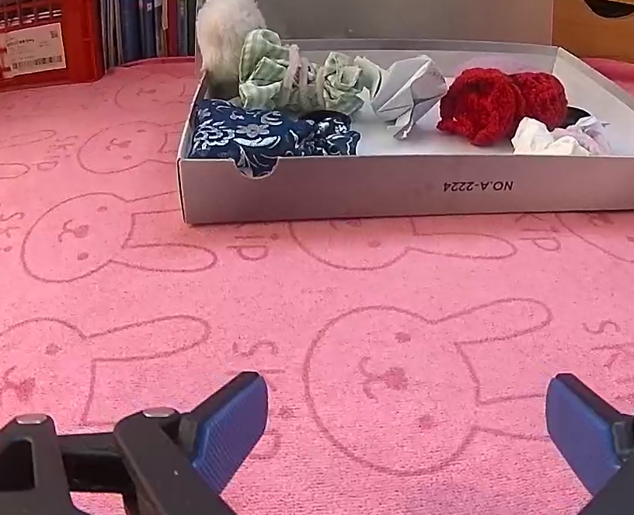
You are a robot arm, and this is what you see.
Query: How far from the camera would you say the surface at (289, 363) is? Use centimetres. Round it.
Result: 21
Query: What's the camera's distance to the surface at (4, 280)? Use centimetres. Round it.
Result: 25
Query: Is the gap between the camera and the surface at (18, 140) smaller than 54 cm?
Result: yes
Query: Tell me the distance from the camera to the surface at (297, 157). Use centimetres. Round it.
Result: 26
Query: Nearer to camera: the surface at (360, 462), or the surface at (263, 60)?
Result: surface at (360, 462)
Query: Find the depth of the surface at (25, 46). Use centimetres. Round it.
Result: 46
